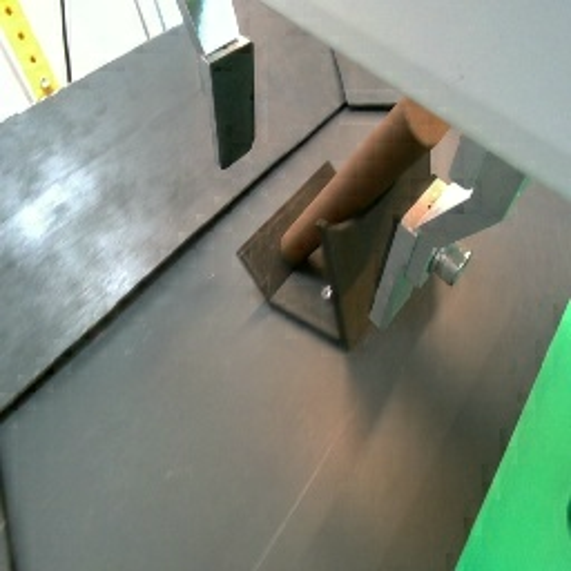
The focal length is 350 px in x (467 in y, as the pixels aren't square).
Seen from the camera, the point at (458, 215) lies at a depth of 9.5 centimetres.
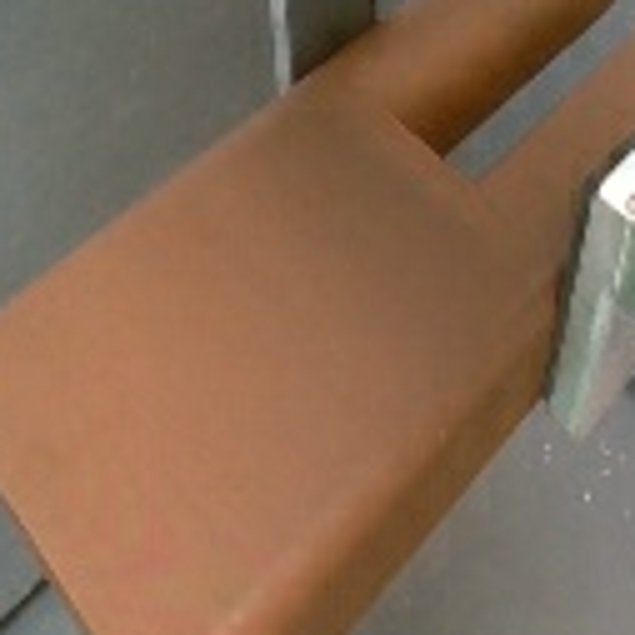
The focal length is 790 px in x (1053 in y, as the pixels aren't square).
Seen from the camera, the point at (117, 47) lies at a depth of 31.1 centimetres.
